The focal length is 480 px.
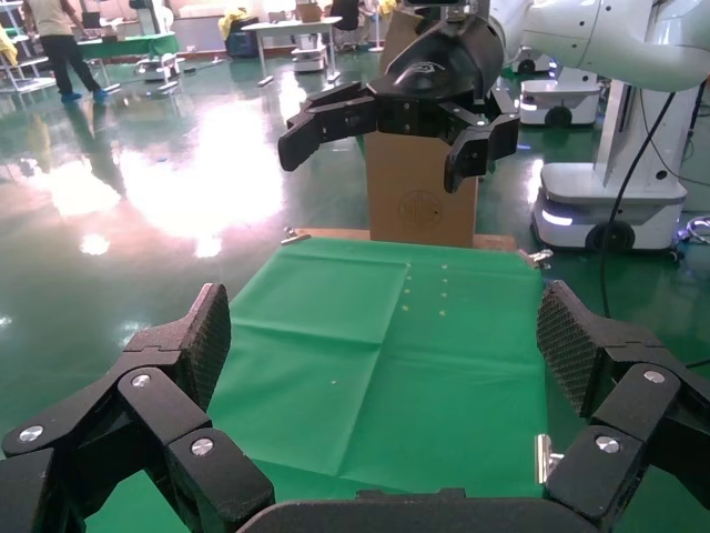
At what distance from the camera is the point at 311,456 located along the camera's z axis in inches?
28.00

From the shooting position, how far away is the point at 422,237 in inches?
93.22

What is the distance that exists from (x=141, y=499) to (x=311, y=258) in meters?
0.657

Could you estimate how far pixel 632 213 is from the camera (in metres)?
2.577

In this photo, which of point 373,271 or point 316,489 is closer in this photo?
point 316,489

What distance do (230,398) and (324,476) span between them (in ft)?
0.729

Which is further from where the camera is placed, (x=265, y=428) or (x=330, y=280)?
(x=330, y=280)

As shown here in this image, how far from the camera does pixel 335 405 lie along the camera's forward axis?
0.797m

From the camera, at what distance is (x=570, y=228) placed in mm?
2636

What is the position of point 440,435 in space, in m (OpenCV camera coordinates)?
(0.133, 0.262, 0.745)

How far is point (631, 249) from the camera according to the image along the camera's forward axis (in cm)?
268.1

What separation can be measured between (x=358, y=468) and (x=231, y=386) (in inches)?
10.68

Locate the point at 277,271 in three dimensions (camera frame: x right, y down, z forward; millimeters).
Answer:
(-181, 12, 1136)

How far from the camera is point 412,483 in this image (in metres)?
0.676

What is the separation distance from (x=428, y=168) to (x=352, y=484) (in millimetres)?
1684

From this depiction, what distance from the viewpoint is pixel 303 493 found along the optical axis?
0.664 metres

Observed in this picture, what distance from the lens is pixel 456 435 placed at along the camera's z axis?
74.4 centimetres

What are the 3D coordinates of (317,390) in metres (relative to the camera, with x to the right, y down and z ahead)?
(-0.064, 0.212, 0.825)

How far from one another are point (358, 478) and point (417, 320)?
37.6cm

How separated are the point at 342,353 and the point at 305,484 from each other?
0.275 meters
